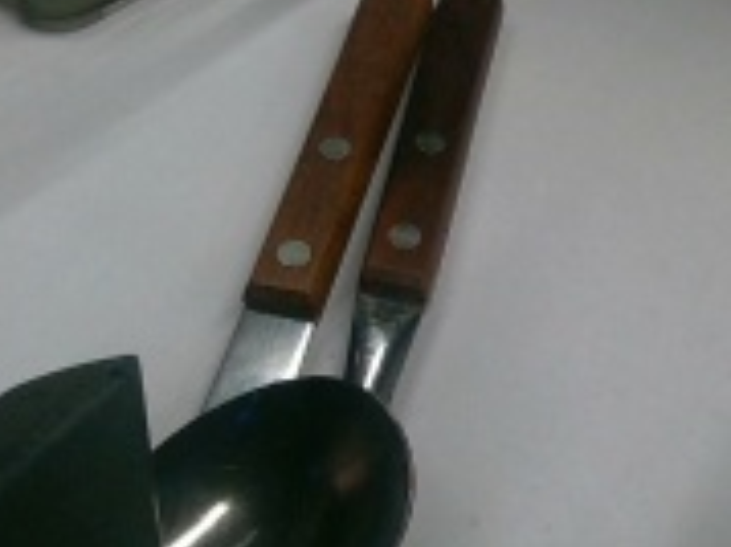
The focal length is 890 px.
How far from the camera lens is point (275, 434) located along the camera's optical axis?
0.125 meters

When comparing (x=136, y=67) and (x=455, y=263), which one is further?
(x=136, y=67)

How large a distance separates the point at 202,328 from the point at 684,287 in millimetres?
93

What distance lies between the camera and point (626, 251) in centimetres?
17.7

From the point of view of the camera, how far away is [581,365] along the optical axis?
0.158m

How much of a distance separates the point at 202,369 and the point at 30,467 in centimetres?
8.8

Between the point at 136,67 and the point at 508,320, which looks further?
the point at 136,67

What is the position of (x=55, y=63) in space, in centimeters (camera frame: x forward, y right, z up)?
(21.1, -6.7, 4.6)

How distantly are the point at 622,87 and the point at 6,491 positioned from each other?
0.181 metres

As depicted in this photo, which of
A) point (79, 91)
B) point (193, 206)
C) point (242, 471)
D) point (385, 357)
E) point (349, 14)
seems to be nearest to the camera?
point (242, 471)

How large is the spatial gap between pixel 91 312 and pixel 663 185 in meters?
0.119

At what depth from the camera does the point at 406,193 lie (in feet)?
0.564

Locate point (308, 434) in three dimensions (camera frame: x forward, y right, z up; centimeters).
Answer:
(12.4, -0.7, -2.2)

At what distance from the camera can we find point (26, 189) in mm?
185

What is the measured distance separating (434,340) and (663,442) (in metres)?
0.045

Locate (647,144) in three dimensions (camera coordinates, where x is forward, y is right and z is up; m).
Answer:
(0.200, 0.065, 0.030)

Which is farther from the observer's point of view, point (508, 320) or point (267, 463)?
point (508, 320)

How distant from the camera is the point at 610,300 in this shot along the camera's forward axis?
0.169 m

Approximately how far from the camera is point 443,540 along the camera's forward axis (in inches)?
5.34

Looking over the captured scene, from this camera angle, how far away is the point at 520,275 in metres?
0.172

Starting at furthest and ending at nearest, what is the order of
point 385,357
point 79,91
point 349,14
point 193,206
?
point 349,14
point 79,91
point 193,206
point 385,357

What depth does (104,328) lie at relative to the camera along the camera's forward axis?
0.534 ft

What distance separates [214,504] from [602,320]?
0.083 m
